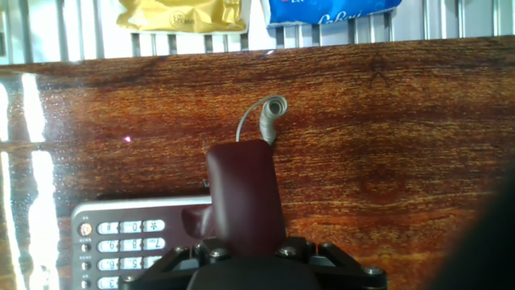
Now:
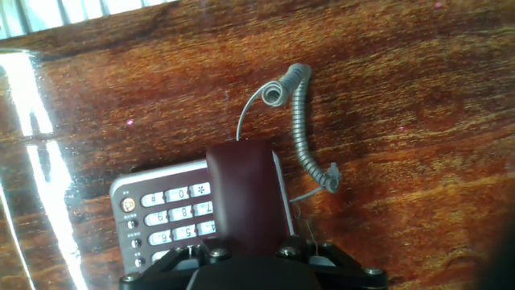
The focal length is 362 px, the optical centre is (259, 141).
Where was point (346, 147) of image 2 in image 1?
[294, 206]
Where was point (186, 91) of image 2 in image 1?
[159, 134]
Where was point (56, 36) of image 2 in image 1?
[53, 70]
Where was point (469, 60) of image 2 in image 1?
[414, 146]
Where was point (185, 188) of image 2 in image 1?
[139, 223]
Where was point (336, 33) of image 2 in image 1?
[300, 104]
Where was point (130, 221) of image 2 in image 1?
[84, 244]
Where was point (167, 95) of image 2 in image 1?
[141, 135]
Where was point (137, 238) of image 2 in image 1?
[87, 261]
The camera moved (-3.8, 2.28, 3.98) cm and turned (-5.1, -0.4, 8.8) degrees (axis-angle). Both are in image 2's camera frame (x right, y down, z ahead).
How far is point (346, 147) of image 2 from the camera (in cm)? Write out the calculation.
Match in image 1: (294, 206)
Lens distortion: small
Corrected for the turn = (294, 206) rotated by (5.1, 0.4, -8.8) degrees = (303, 167)
Parallax in x = 303 - 346 = -43 px
Pixels from centre = 303 - 259 = 44 px
Depth = (focal length * move right - pixels from centre * move ahead) / parallax = (362 * (-3.8) - 44 * 3.98) / (-43) = (-1375.6 - 175.12) / (-43) = -1550.72 / (-43) = 36.1 cm
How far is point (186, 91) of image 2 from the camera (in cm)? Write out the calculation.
Match in image 1: (159, 134)
Lens distortion: small
Corrected for the turn = (159, 134) rotated by (5.1, 0.4, -8.8) degrees = (159, 117)
Parallax in x = 159 - 186 = -27 px
Pixels from centre = 159 - 259 = -100 px
Depth = (focal length * move right - pixels from centre * move ahead) / parallax = (362 * (-3.8) - (-100) * 3.98) / (-27) = (-1375.6 - (-398)) / (-27) = -977.6 / (-27) = 36.2 cm
